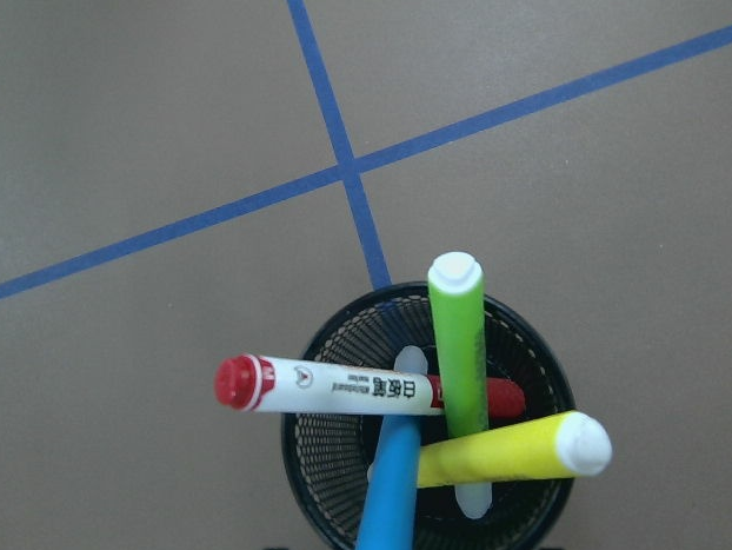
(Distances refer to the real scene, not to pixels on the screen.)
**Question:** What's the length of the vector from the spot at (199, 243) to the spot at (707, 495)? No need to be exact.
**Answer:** The segment joining the spot at (199, 243) and the spot at (707, 495) has a length of 28 cm.

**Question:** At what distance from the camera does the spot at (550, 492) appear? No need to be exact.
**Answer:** The spot at (550, 492) is at a depth of 17 cm.

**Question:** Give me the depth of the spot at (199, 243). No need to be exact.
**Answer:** The camera is separated from the spot at (199, 243) by 31 cm.

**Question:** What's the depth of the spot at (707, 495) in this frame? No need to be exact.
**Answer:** The distance between the lens and the spot at (707, 495) is 23 cm.

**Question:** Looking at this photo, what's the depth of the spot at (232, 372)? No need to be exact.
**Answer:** The depth of the spot at (232, 372) is 15 cm.

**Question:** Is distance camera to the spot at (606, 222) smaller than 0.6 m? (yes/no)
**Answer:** Yes

